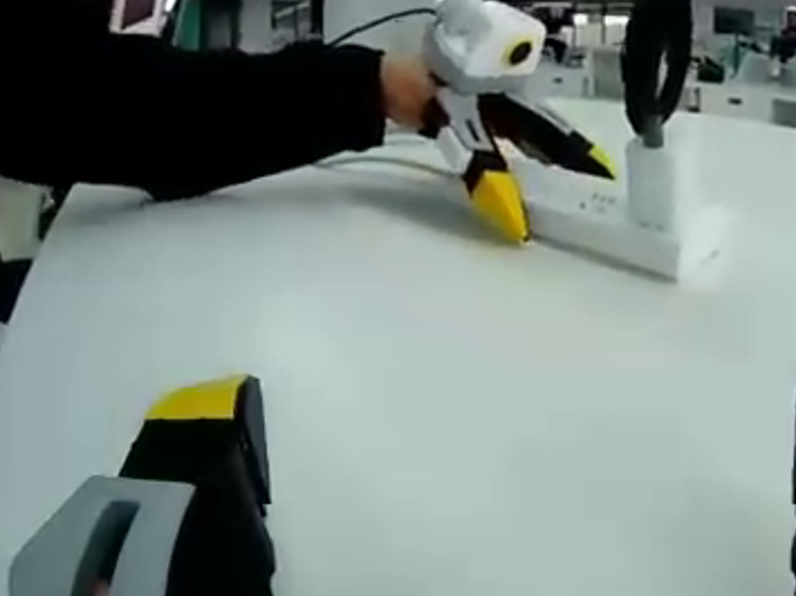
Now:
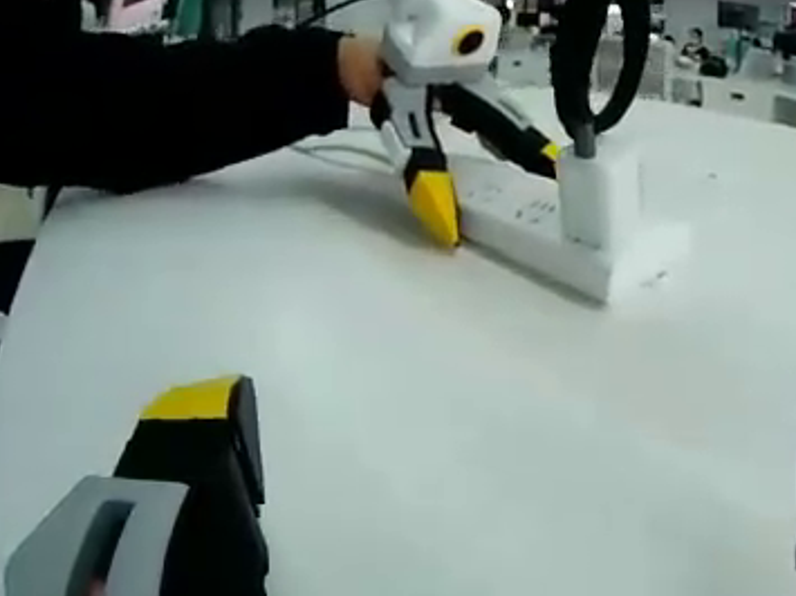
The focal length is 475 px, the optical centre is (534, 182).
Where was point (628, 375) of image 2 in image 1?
[610, 362]
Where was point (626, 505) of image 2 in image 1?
[602, 485]
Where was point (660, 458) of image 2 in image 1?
[639, 440]
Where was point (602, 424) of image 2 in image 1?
[580, 408]
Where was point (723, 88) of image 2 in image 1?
[720, 93]
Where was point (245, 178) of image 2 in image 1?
[242, 189]
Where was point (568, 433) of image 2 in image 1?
[546, 416]
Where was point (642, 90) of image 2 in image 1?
hidden
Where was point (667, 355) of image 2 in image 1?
[650, 342]
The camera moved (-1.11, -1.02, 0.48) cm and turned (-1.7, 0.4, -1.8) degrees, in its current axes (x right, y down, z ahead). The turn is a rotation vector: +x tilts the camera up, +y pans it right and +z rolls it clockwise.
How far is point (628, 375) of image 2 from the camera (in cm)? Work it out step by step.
Match in image 1: (610, 362)
Lens distortion: too large to triangulate
Depth ≈ 18.4 cm
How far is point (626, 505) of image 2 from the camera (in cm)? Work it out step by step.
Match in image 1: (602, 485)
Lens distortion: too large to triangulate
Depth ≈ 11.5 cm
